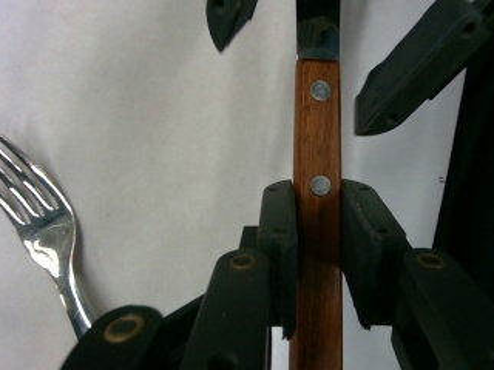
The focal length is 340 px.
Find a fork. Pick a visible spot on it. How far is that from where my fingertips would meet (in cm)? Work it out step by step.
Where the fingertips would meet: pixel (317, 207), depth ≈ 11.4 cm
Fork: pixel (37, 208), depth ≈ 14.5 cm
Ahead = object depth - fingertip depth = 14.5 - 11.4 = 3.1 cm
Right of the fingertips ≈ -11.9 cm
Down from the fingertips ≈ 0.3 cm
Straight-line distance = √(ahead² + right² + down²) = √(3.1² + (-11.9)² + 0.3²) = 12.3 cm
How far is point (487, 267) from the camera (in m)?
0.192
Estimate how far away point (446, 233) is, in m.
0.191
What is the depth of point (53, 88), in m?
0.149
